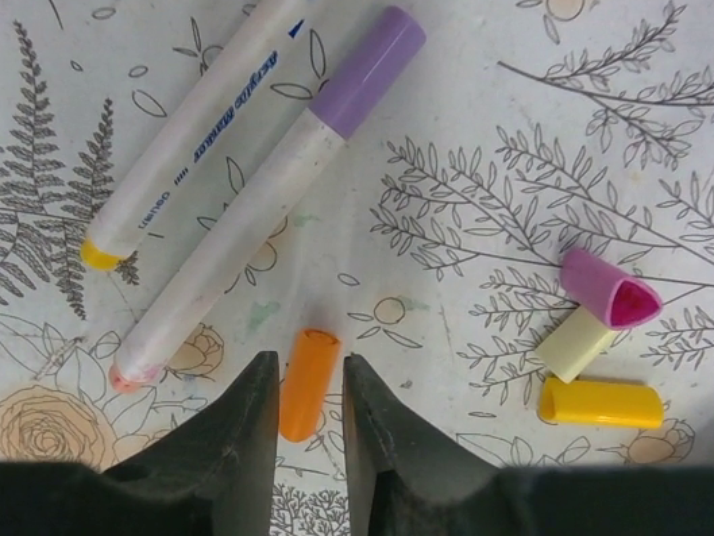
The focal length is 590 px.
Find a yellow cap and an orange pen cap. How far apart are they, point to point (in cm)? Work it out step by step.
Yellow cap: pixel (601, 403), depth ≈ 15.9 cm
Orange pen cap: pixel (308, 385), depth ≈ 15.5 cm
Offset in the image plane ≈ 8.0 cm
Depth offset = 15.9 − 15.5 = 0.4 cm
Distance = √(offset in the image plane² + depth offset²) = √(8.0² + 0.4²) = 8.0 cm
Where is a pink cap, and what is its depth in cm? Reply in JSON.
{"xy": [610, 290], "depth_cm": 12.9}
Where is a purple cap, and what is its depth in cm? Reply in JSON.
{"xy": [370, 68], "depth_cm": 13.6}
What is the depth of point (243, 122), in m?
0.15
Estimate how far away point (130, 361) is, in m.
0.16
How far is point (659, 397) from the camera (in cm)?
16.0
